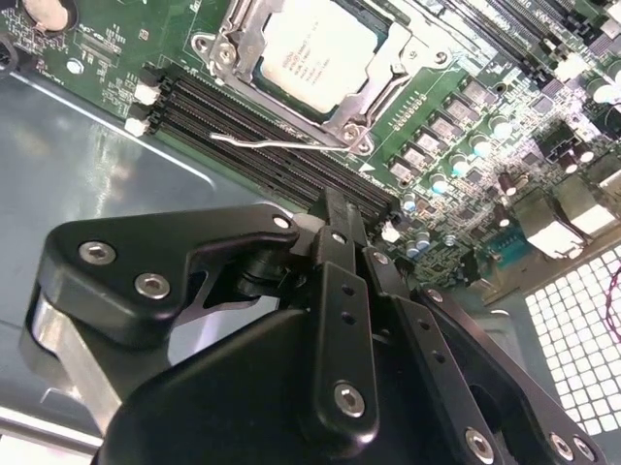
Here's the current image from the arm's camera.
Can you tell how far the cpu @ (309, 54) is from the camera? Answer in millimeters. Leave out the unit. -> 170
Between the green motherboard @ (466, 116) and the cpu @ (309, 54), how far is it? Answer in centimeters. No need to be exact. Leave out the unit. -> 8
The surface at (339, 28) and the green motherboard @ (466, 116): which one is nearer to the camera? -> surface at (339, 28)
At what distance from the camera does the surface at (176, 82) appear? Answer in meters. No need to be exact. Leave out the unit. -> 0.19
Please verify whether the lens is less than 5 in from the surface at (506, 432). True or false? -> True
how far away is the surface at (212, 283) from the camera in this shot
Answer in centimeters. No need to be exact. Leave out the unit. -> 10
